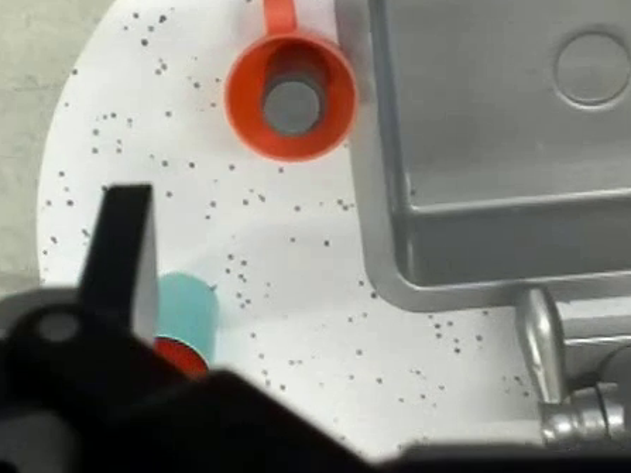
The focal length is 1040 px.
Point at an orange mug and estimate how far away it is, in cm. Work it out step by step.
Location: (294, 95)
Endpoints: (240, 56), (355, 102)
Span in pixels = sqrt((355 - 240)^2 + (102 - 56)^2) = 124 px
Real span ≈ 5.2 cm
Depth = focal length * real span / span in pixels = 1040 * 5.2 / 124 = 43.6 cm
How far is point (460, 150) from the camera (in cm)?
54.8
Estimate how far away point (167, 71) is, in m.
0.48
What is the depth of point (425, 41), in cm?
53.1
